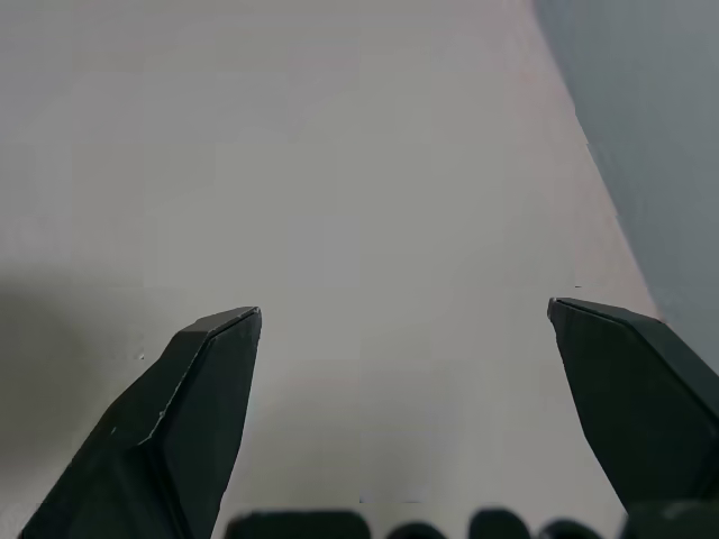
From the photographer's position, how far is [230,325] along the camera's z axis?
86 millimetres

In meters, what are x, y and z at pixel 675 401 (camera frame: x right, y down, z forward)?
(0.048, 0.020, 0.065)

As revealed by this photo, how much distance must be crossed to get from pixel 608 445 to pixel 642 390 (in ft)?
0.05

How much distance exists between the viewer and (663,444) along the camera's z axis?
0.07 metres

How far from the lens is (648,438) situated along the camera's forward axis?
6.9 cm

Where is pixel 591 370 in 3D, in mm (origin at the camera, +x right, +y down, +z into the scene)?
(46, 20, 85)

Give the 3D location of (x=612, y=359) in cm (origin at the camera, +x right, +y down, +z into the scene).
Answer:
(4.6, 1.6, 7.9)

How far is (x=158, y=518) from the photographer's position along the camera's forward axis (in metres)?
0.06

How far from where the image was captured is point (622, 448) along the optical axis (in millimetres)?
75

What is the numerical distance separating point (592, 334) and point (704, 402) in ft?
0.08

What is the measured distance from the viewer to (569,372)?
0.09m

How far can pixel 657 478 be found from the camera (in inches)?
2.66

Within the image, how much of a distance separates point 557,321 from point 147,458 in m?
0.09

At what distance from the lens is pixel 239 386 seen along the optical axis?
3.42 inches

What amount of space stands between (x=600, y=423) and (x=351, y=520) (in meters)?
0.06

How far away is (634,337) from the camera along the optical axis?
0.07 meters
